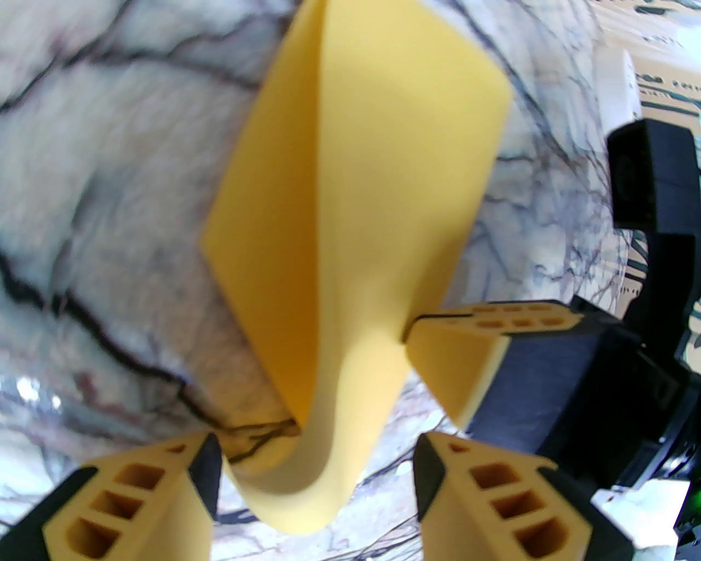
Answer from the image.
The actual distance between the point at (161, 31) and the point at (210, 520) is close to 5 in.
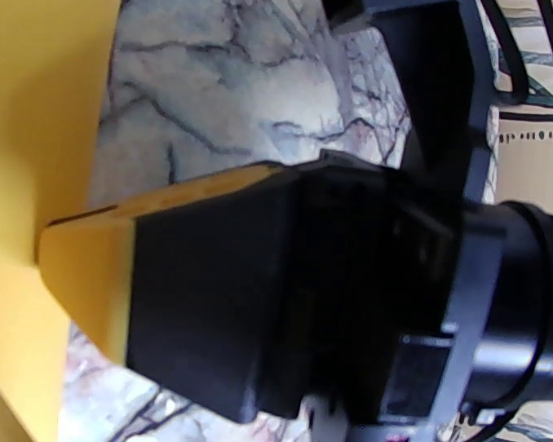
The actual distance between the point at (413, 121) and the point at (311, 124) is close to 5 in.
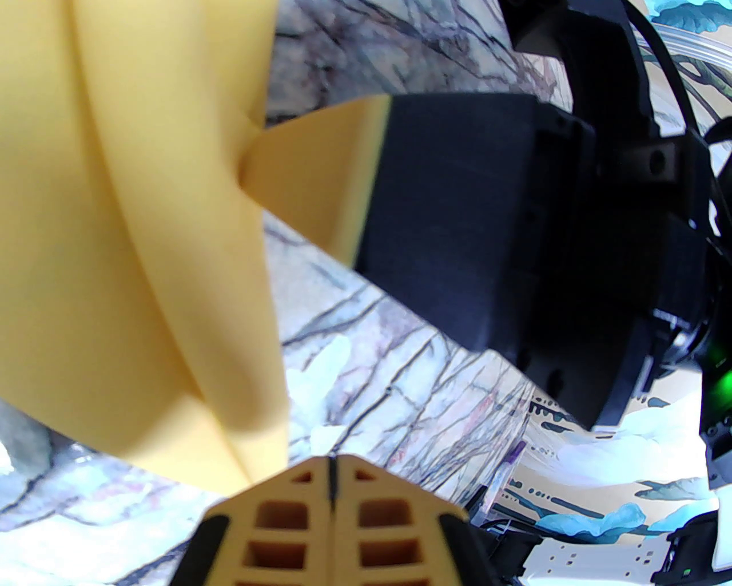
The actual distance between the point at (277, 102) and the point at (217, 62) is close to 1 in.
